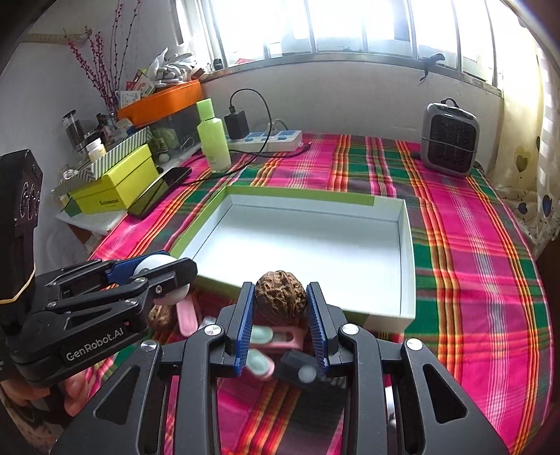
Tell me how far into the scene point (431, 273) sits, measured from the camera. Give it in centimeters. 18.4 cm
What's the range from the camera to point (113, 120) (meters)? 0.558 m
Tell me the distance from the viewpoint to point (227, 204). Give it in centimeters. 30.7 cm
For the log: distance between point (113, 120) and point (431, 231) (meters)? 0.997 m
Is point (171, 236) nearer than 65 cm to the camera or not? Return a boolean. true
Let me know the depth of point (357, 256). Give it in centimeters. 21.9 cm
